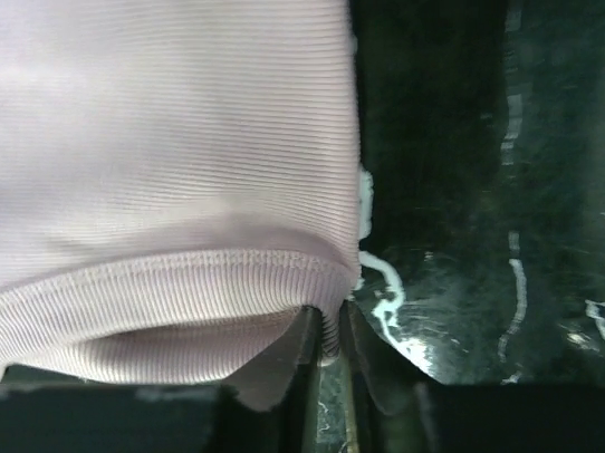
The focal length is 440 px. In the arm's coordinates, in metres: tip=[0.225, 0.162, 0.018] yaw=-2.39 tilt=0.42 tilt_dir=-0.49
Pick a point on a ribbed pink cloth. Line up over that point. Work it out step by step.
Ribbed pink cloth: pixel (165, 129)
Going straight down, the gripper lands at: (329, 311)
Gap right in the picture ≈ -0.049 m
Gap up in the picture ≈ 0.060 m
Picture right, in the arm's axes = (cos(yaw), sin(yaw)) = (cos(-2.39), sin(-2.39)) = (-0.731, -0.683)
Picture up, in the arm's axes = (-sin(yaw), cos(yaw)) = (0.683, -0.731)
Move = gap right * picture right + gap up * picture up = -0.049 * (-0.731, -0.683) + 0.060 * (0.683, -0.731) = (0.077, -0.010) m
Target = tip + move = (0.225, 0.162) + (0.077, -0.010) = (0.302, 0.152) m
Length of the move = sqrt(0.077^2 + (-0.010)^2) = 0.078 m
Lined up before the move (within 0.02 m)? 0.078 >= 0.02, so no
